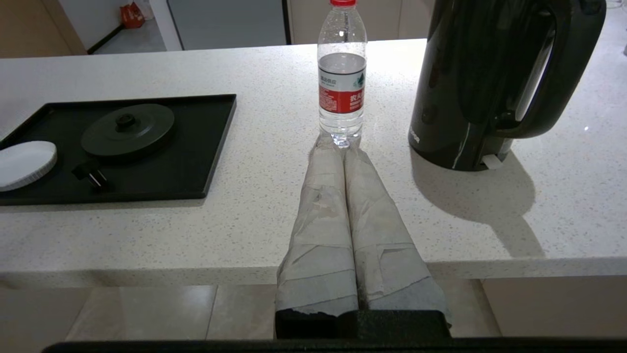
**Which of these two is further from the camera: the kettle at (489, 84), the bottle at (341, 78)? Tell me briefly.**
The bottle is farther.

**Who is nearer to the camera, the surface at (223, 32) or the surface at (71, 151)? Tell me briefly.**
The surface at (71, 151) is in front.

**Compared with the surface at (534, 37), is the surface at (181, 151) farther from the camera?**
yes

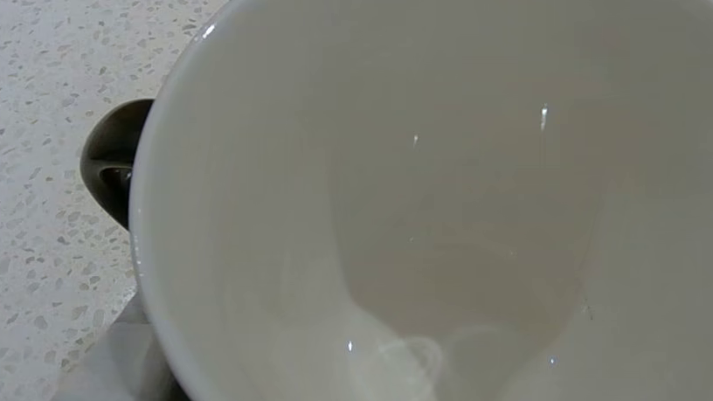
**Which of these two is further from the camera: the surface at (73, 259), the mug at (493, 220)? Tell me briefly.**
The surface at (73, 259) is farther.

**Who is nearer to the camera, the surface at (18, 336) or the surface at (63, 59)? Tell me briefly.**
The surface at (18, 336) is in front.

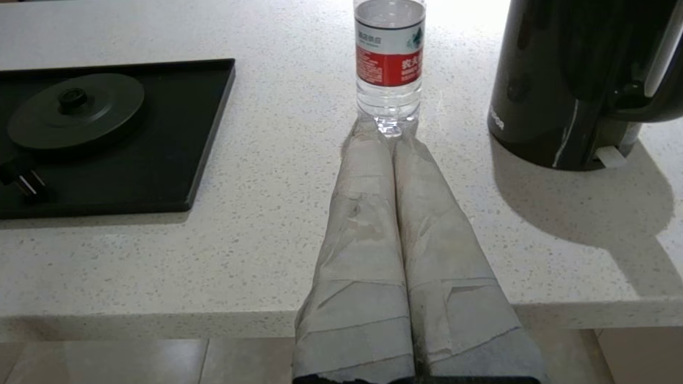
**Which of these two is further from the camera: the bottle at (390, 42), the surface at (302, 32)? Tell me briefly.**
The surface at (302, 32) is farther.

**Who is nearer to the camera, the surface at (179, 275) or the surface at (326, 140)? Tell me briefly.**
The surface at (179, 275) is in front.

